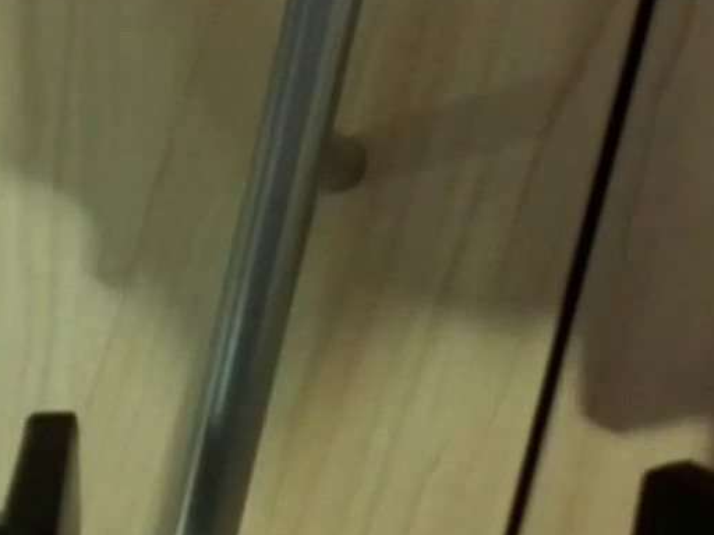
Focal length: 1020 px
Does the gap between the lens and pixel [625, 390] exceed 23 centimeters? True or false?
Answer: False
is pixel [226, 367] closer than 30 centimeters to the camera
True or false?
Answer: True
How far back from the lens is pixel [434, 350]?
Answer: It's about 18.5 centimeters away.
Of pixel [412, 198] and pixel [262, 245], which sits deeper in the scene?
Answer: Pixel [412, 198] is deeper.
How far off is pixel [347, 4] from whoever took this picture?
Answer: Estimated at 16.6 centimeters.
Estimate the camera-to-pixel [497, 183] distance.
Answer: About 18.5 centimeters.
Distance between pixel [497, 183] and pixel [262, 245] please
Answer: About 4.5 centimeters apart.
